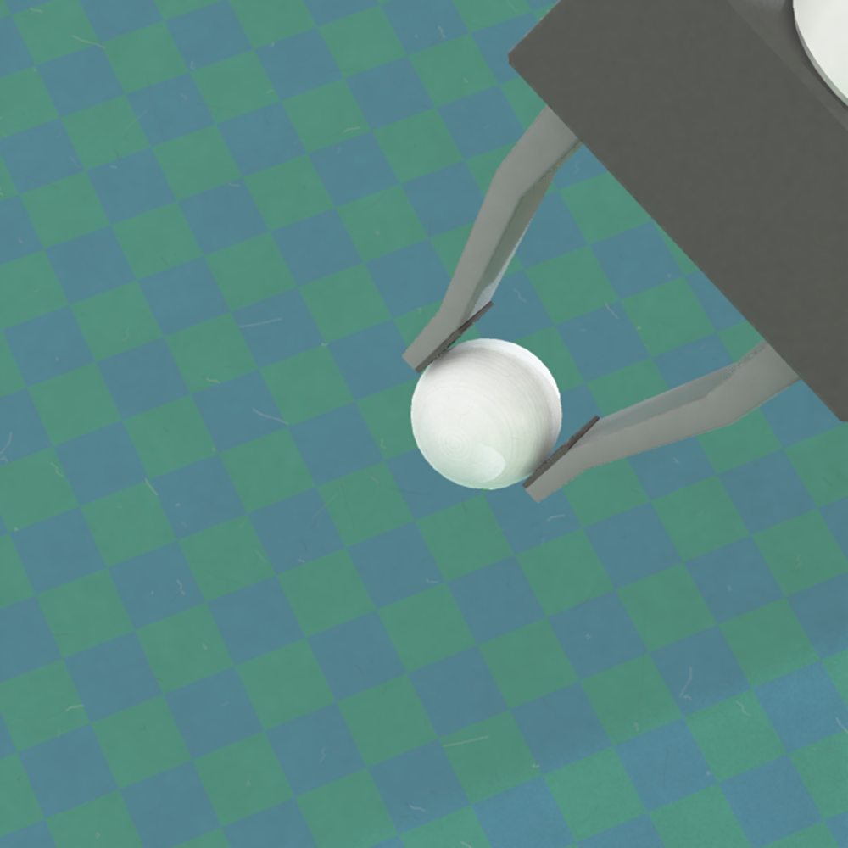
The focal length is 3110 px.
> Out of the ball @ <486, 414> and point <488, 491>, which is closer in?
ball @ <486, 414>
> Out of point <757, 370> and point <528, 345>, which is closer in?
point <757, 370>
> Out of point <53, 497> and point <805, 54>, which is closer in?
point <805, 54>
